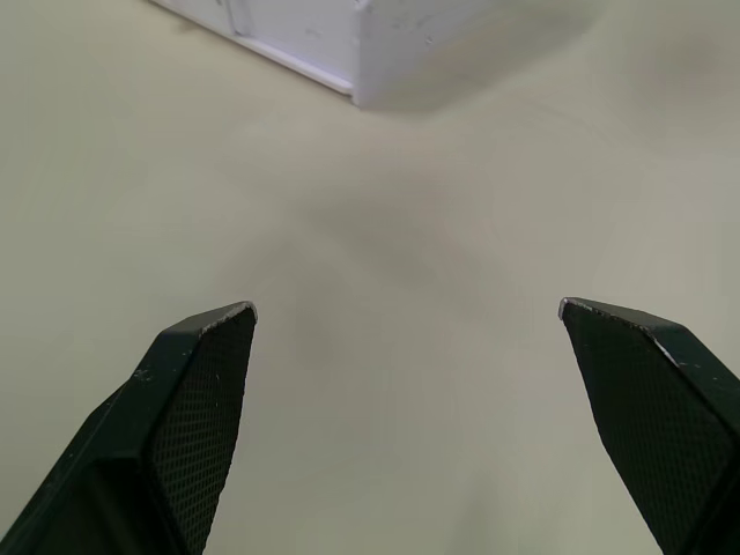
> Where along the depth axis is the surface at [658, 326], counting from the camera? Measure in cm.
7.4 centimetres
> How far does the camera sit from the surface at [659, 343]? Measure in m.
0.070 metres
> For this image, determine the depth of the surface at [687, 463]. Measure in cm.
6.3 centimetres
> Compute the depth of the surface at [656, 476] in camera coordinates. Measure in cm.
7.0 centimetres
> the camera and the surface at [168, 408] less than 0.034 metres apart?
No
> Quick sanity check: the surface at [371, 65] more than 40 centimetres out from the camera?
No
